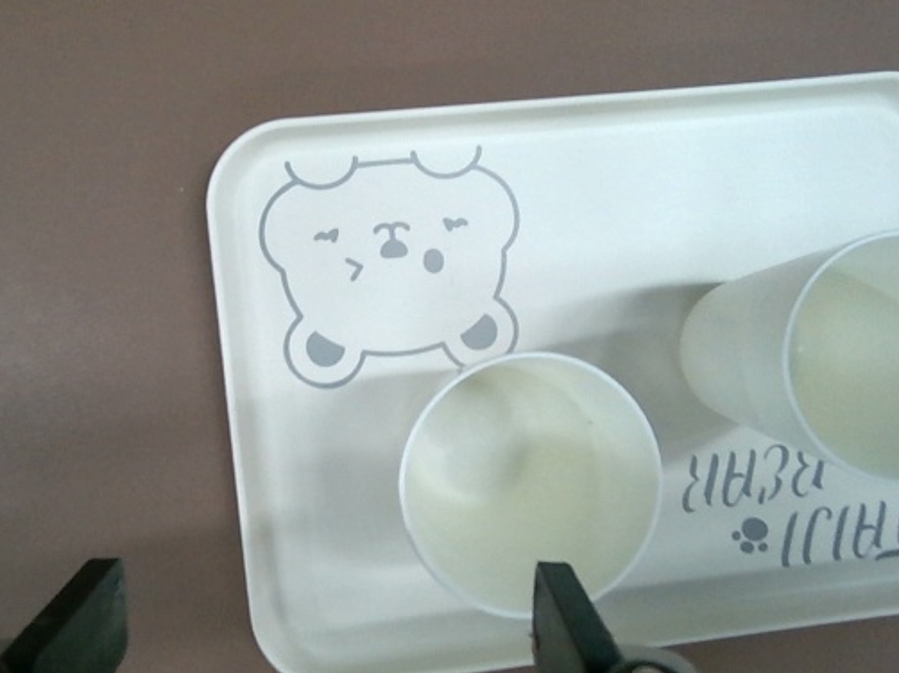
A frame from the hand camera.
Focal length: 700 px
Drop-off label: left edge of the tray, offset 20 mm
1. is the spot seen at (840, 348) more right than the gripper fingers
Yes
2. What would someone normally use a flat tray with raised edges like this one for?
Carrying or serving things
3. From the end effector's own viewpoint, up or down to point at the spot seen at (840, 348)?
Up
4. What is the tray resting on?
A brown surface
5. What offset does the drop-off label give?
The label gives an offset of 20 mm.
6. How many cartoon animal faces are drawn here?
There is one cartoon animal face.
